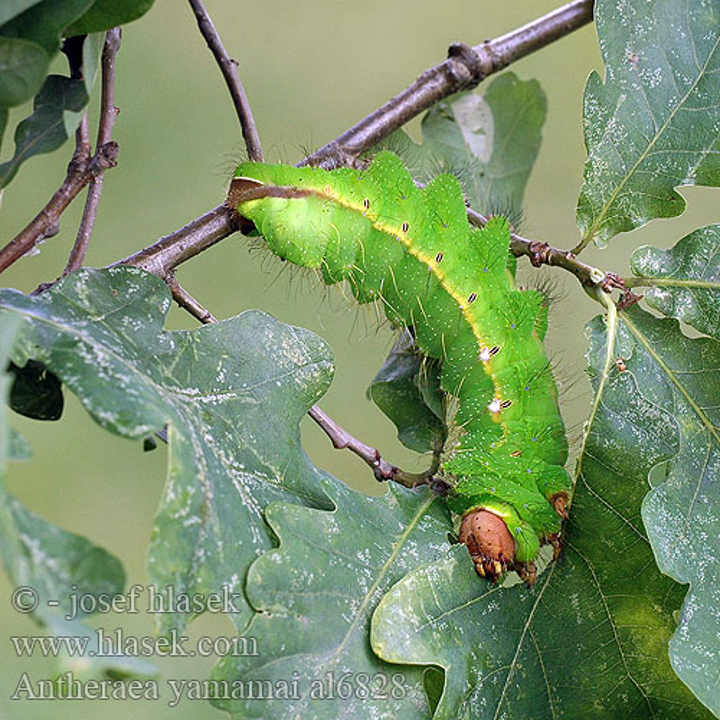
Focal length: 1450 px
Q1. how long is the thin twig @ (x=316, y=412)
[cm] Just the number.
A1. 4.6

